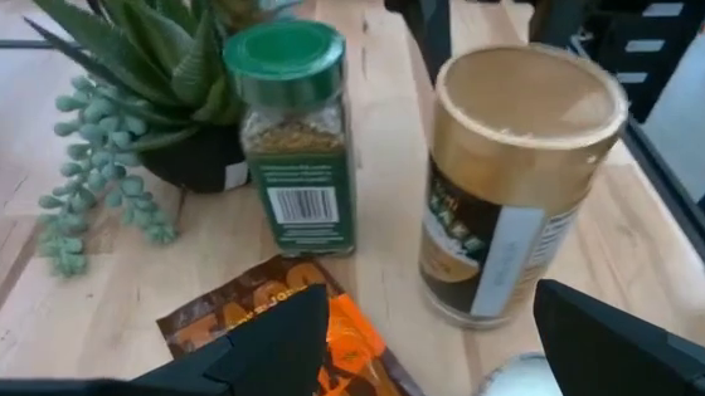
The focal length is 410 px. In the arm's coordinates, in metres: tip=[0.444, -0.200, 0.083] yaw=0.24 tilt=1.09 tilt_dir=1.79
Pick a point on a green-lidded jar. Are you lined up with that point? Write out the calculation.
Green-lidded jar: pixel (292, 131)
Spot straight below the gripper: (419, 393)
Gap right in the picture: about -0.051 m
Gap up in the picture: about 0.069 m
Picture right, in the arm's axes = (cos(yaw), sin(yaw)) = (cos(0.24), sin(0.24)) = (0.971, 0.238)
Picture up, in the arm's axes = (-sin(yaw), cos(yaw)) = (-0.238, 0.971)
Move = gap right * picture right + gap up * picture up = -0.051 * (0.971, 0.238) + 0.069 * (-0.238, 0.971) = (-0.066, 0.055) m
Target = tip + move = (0.444, -0.200) + (-0.066, 0.055) = (0.378, -0.145) m
Distance to move = sqrt((-0.066)^2 + 0.055^2) = 0.086 m
Lined up (within 0.02 m)? 0.086 >= 0.02, so no
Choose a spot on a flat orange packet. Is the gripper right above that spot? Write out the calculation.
Flat orange packet: pixel (359, 392)
Spot straight below the gripper: (419, 393)
Gap right in the picture: about -0.023 m
Gap up in the picture: about -0.003 m
Picture right, in the arm's axes = (cos(yaw), sin(yaw)) = (cos(0.24), sin(0.24)) = (0.971, 0.238)
Picture up, in the arm's axes = (-sin(yaw), cos(yaw)) = (-0.238, 0.971)
Move = gap right * picture right + gap up * picture up = -0.023 * (0.971, 0.238) + (-0.003) * (-0.238, 0.971) = (-0.022, -0.008) m
Target = tip + move = (0.444, -0.200) + (-0.022, -0.008) = (0.422, -0.208) m
Distance to move = sqrt((-0.022)^2 + (-0.008)^2) = 0.023 m
Lined up (within 0.02 m)? 0.023 >= 0.02, so no
